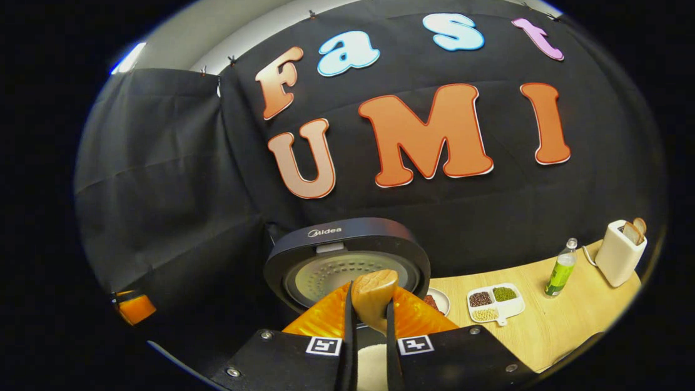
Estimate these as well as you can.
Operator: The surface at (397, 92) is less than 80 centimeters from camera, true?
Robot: Yes
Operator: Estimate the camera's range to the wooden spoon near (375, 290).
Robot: It's about 10.5 centimeters away.
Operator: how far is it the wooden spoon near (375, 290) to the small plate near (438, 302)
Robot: ~53.1 centimeters
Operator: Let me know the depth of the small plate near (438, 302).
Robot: About 47.0 centimeters.
